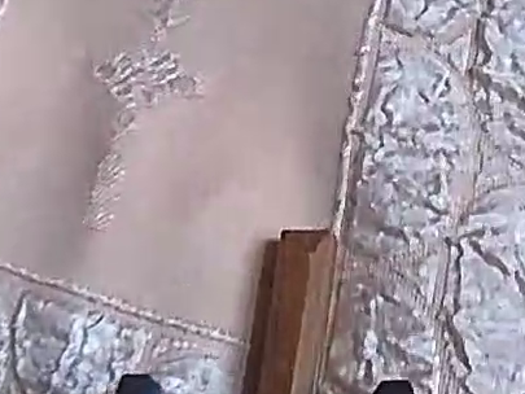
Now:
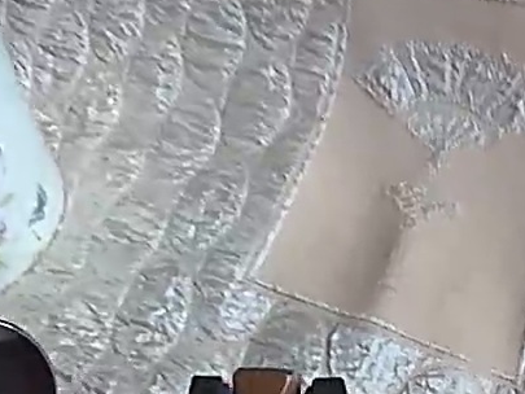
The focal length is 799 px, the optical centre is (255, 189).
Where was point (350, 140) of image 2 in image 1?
[43, 3]
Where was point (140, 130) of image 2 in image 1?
out of view
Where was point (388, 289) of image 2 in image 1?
[94, 228]
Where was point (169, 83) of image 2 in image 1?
out of view
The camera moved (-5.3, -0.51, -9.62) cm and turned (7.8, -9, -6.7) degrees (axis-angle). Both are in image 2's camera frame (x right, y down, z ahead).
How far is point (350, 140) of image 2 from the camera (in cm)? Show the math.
In image 1: (43, 3)
Lens distortion: too large to triangulate
Depth by eye ~ 29.8 cm
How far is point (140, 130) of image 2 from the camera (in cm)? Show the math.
In image 1: out of view, so can't triangulate
Depth by eye ~ 34.4 cm
